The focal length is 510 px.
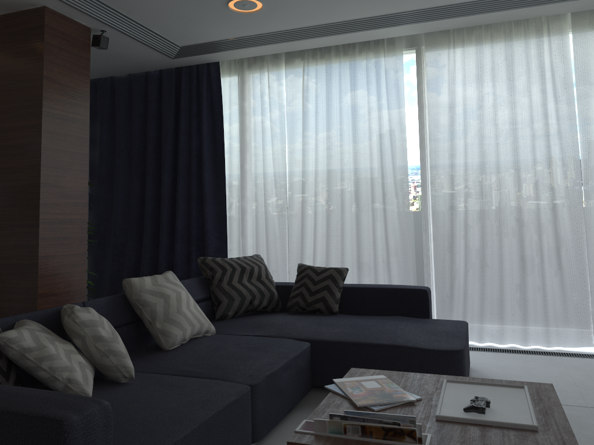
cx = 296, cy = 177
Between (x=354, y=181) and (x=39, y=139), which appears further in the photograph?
(x=354, y=181)

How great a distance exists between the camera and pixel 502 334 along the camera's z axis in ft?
13.0

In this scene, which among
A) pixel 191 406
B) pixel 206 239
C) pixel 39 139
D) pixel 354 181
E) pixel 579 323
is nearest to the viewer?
pixel 191 406

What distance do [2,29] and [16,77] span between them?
1.34 feet

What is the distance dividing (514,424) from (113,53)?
4300mm

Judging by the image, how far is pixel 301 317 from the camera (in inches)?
136

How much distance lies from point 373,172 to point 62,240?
253 cm

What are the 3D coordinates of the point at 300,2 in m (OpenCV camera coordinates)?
(0.02, -1.25, 3.65)

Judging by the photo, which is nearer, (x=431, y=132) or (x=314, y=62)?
(x=431, y=132)

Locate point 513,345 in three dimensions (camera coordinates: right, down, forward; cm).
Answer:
(169, 131, 400)

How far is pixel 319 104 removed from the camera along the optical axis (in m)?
4.70

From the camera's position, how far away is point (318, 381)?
2.97 m

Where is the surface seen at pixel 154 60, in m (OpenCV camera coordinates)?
(-1.36, -1.11, 4.89)

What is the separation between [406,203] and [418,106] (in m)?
0.85

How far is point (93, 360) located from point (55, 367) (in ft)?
0.89

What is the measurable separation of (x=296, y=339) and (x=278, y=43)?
2.57 metres

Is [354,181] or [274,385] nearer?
[274,385]

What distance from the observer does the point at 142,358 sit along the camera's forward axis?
103 inches

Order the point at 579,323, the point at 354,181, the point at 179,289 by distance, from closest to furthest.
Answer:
the point at 179,289 < the point at 579,323 < the point at 354,181

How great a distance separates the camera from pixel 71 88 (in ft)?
12.6

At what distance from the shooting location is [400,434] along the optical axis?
4.87 ft

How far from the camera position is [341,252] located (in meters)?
4.50

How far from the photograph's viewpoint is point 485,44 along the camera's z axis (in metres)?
4.21
